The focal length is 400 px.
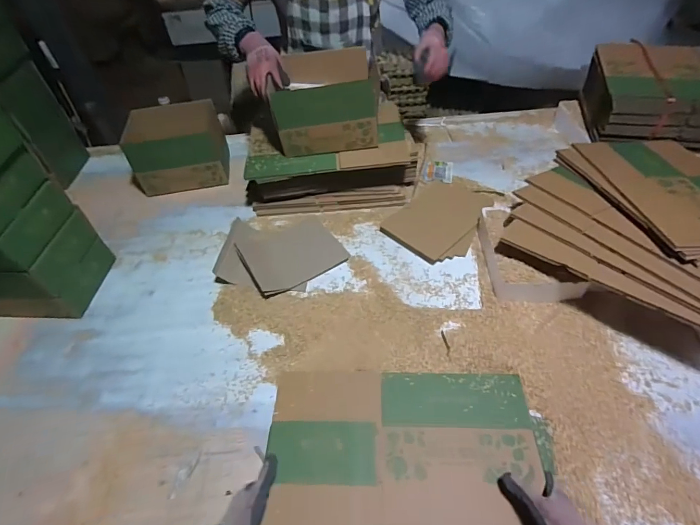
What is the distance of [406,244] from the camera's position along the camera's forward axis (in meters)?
1.01

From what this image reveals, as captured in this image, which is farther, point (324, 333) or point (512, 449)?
point (324, 333)

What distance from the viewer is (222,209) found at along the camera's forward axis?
1130 millimetres

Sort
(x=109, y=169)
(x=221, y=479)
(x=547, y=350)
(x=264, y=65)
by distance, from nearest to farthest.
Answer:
(x=221, y=479) → (x=547, y=350) → (x=264, y=65) → (x=109, y=169)

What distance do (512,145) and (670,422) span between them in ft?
2.88

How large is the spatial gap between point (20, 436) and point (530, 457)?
914 millimetres

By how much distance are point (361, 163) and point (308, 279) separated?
0.32 meters

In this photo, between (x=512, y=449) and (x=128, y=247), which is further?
(x=128, y=247)

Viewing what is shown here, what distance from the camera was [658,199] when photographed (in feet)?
2.76

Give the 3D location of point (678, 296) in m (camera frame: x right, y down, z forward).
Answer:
(0.581, 0.060, 0.699)

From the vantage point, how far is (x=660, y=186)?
0.89 m

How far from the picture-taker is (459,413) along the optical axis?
0.68 metres

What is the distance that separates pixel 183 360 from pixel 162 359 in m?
0.05

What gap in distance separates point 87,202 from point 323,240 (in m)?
0.77

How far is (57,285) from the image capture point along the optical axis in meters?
0.85

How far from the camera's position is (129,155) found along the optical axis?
3.539 feet

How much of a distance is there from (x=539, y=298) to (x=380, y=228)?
16.42 inches

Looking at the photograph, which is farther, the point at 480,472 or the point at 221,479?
the point at 221,479

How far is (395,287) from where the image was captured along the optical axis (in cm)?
92.8

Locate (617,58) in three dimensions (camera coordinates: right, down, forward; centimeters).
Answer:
(74.1, -56.5, 109.5)

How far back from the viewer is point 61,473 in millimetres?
705

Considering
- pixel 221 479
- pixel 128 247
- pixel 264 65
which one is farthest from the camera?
pixel 128 247

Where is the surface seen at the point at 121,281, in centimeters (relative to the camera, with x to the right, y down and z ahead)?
(-56.2, 4.7, 97.1)
